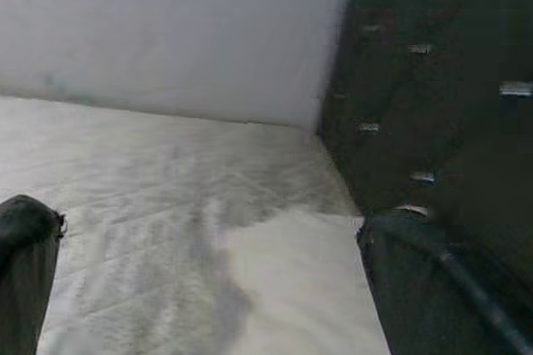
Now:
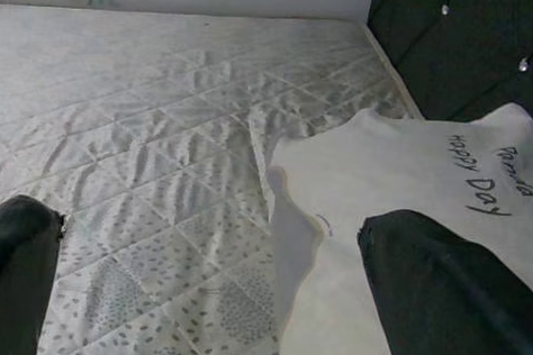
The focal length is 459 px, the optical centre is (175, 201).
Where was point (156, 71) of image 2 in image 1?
[126, 161]
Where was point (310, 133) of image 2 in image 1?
[260, 223]
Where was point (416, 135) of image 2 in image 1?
[337, 227]
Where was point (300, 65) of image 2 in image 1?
[254, 164]
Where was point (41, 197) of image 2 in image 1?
hidden
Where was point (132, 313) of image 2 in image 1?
out of view
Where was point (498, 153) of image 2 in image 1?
hidden
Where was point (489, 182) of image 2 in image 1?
hidden
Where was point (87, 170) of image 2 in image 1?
hidden
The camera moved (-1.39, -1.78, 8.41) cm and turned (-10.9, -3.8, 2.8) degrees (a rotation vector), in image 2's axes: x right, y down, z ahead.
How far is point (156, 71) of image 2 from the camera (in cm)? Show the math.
In image 1: (126, 161)
Lens distortion: small
Corrected for the turn = (126, 161) rotated by (10.9, 3.8, -2.8) degrees = (151, 73)
Parallax in x = 151 - 156 = -5 px, too small to triangulate
Estimated depth ≈ 99.5 cm
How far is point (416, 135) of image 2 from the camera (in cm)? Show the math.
In image 1: (337, 227)
Lens distortion: small
Corrected for the turn = (337, 227) rotated by (10.9, 3.8, -2.8) degrees = (373, 130)
Parallax in x = 373 - 416 = -43 px
Pixels from centre = 373 - 175 = 198 px
Depth = (focal length * move right - pixels from centre * move ahead) / parallax = (459 * (-1.39) - 198 * 8.41) / (-43) = (-638.01 - 1665.18) / (-43) = -2303.19 / (-43) = 53.6 cm
